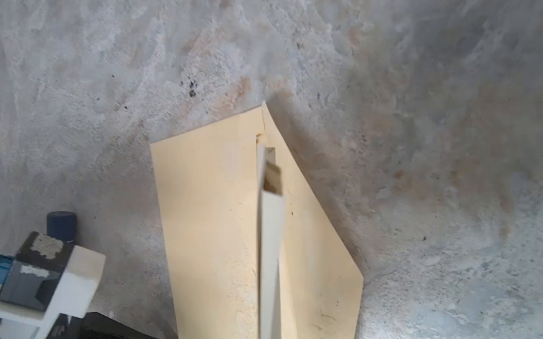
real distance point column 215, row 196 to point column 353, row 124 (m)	0.11
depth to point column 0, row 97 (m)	0.38
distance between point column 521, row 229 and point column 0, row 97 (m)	0.52
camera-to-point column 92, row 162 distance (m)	0.31
